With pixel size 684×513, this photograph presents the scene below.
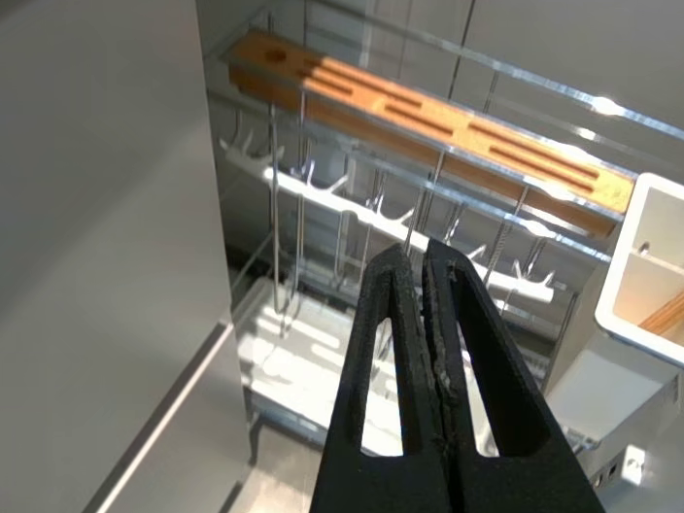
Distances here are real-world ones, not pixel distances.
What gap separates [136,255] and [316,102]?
227 millimetres

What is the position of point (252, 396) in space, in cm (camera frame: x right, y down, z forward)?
(-11.5, 17.8, 79.4)

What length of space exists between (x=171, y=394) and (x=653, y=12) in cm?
53.3

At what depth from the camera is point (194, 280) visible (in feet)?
1.551

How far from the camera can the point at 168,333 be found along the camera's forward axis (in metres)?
0.464

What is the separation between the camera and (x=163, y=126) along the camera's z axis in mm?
363

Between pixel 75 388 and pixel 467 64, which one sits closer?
pixel 75 388

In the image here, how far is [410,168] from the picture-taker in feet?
1.822

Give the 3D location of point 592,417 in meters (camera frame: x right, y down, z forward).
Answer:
(0.197, 0.128, 0.487)

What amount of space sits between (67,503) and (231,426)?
0.293 metres

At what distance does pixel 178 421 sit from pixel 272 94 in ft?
0.959

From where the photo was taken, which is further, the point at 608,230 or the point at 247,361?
the point at 247,361

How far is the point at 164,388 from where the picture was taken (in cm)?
48.7

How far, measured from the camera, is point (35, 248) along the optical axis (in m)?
0.301

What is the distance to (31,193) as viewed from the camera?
28.5 cm

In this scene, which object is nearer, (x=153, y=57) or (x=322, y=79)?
(x=153, y=57)

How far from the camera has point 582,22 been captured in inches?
23.40
